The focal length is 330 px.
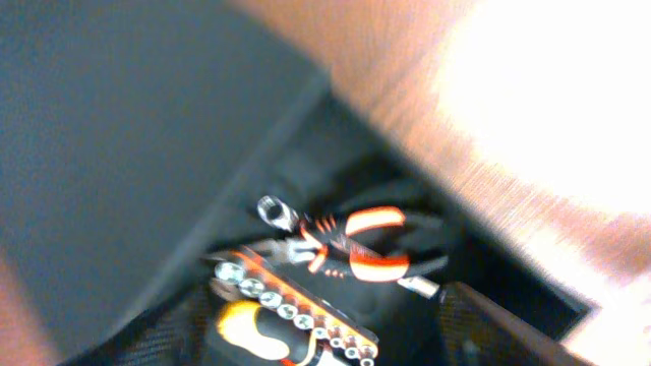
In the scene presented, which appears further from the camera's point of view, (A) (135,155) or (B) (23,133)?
(B) (23,133)

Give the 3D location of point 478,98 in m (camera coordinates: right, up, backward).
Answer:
(0.107, 0.060, -0.231)

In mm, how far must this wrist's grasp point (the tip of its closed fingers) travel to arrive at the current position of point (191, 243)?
90

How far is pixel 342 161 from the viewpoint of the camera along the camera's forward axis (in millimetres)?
231

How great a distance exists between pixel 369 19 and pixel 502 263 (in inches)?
7.75

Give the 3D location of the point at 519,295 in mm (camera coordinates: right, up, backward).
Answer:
(124, -72, -211)

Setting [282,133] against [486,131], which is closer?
[282,133]

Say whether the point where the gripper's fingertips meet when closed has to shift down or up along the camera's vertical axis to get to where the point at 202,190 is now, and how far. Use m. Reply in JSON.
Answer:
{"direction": "up", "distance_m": 0.031}

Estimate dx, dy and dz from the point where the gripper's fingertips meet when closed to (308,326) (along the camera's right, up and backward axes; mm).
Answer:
(-11, -60, -121)

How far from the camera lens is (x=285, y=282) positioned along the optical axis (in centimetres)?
22.0

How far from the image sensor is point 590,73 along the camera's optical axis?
232 mm

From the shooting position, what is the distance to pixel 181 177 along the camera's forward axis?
15.8 centimetres

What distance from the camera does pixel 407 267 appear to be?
218mm

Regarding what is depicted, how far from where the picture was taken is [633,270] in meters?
0.258

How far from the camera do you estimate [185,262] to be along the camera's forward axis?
165 millimetres

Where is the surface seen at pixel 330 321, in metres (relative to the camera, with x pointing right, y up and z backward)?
(0.002, -0.093, -0.222)

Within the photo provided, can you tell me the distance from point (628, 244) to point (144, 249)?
0.337 metres

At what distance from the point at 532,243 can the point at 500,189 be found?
0.051 metres

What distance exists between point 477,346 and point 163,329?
0.073m

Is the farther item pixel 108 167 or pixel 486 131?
pixel 486 131

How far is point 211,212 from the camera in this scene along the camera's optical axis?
0.154m

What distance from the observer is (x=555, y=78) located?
0.231 meters

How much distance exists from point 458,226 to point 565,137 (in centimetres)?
10.1

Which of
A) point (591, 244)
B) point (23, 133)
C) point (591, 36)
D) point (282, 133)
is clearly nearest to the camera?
point (282, 133)

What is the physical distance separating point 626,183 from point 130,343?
323 millimetres

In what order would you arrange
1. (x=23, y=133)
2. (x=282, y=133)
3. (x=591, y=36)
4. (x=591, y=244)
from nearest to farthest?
(x=282, y=133) → (x=23, y=133) → (x=591, y=36) → (x=591, y=244)

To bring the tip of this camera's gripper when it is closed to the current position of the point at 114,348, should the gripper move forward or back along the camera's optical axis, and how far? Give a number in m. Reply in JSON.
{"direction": "back", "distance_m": 0.036}
